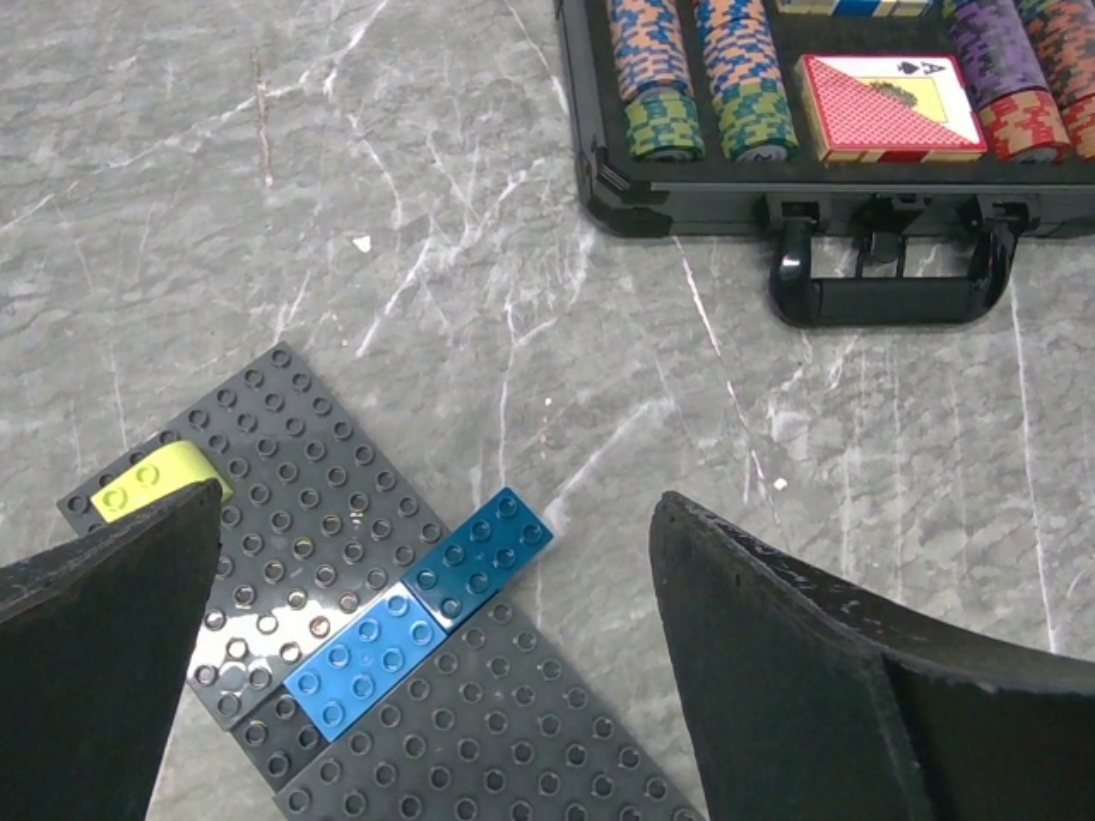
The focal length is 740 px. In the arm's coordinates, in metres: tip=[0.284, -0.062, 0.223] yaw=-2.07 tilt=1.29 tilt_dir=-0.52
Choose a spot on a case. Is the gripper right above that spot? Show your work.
Case: pixel (986, 204)
Going straight down, the gripper lands at: (412, 620)
Offset right in the picture ≈ 0.302 m
Offset up in the picture ≈ 0.223 m
Picture right, in the arm's axes = (cos(yaw), sin(yaw)) = (cos(-2.07), sin(-2.07)) = (-0.479, -0.878)
Picture up, in the arm's axes = (-sin(yaw), cos(yaw)) = (0.878, -0.479)
Move = offset right · picture right + offset up · picture up = 0.302 · (-0.479, -0.878) + 0.223 · (0.878, -0.479) = (0.051, -0.372) m
Target = tip + move = (0.284, -0.062) + (0.051, -0.372) = (0.335, -0.434) m
Distance to move = √(0.051² + (-0.372)²) = 0.375 m
Lined up (within 0.02 m)? 0.375 ≥ 0.02, so no
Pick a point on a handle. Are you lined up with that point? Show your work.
Handle: pixel (941, 300)
Going straight down, the gripper lands at: (412, 620)
Offset right in the picture ≈ 0.285 m
Offset up in the picture ≈ 0.178 m
Picture right, in the arm's axes = (cos(yaw), sin(yaw)) = (cos(-2.07), sin(-2.07)) = (-0.479, -0.878)
Picture up, in the arm's axes = (-sin(yaw), cos(yaw)) = (0.878, -0.479)
Move = offset right · picture right + offset up · picture up = 0.285 · (-0.479, -0.878) + 0.178 · (0.878, -0.479) = (0.020, -0.335) m
Target = tip + move = (0.284, -0.062) + (0.020, -0.335) = (0.304, -0.397) m
Distance to move = √(0.020² + (-0.335)²) = 0.336 m
Lined up (within 0.02 m)? 0.336 ≥ 0.02, so no
